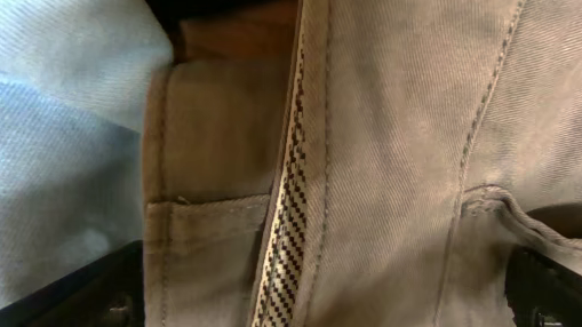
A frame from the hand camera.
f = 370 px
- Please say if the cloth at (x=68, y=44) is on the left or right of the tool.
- Left
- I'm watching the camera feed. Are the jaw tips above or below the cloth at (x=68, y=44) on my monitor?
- Below
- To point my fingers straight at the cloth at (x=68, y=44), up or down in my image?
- Up
